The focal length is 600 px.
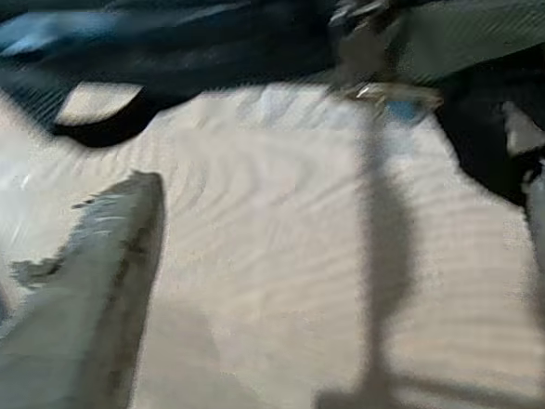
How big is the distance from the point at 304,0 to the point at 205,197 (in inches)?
10.09

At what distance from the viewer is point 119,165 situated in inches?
15.79

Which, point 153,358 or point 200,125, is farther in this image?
point 153,358

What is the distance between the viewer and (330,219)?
32.8 cm

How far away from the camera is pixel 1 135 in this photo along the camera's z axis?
452mm

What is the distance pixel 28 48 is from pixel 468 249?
0.721 feet

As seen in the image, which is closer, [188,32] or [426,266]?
[188,32]

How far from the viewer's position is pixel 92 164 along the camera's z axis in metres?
0.415

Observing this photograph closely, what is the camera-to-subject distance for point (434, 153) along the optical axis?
28.3cm

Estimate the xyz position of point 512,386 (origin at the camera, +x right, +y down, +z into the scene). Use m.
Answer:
(0.129, 0.097, 0.311)

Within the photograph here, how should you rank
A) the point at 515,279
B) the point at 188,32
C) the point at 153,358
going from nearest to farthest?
the point at 188,32 < the point at 515,279 < the point at 153,358

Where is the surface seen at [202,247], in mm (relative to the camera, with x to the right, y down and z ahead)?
(-45, 28, 388)

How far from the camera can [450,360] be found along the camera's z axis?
32.5 centimetres

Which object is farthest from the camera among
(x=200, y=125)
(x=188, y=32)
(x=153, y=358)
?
(x=153, y=358)

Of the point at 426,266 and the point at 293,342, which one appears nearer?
the point at 426,266

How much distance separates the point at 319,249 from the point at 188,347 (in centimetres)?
15.3

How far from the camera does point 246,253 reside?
37.0cm

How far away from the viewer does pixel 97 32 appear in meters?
0.142

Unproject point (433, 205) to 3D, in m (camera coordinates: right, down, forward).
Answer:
(0.079, 0.001, 0.293)

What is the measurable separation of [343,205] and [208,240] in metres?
0.102

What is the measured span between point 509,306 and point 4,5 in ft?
0.835

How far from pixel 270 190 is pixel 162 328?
0.164m

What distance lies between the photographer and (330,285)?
346mm
